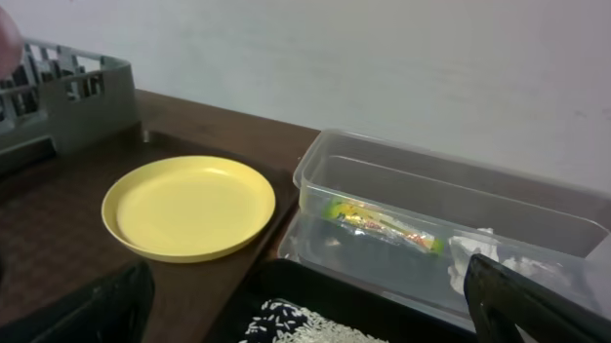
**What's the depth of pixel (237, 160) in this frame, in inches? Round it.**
19 in

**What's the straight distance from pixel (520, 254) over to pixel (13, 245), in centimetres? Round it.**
49 cm

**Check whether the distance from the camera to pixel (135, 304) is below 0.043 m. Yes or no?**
no

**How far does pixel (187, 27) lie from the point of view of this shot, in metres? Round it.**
0.61 m

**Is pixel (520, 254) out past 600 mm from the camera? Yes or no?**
no

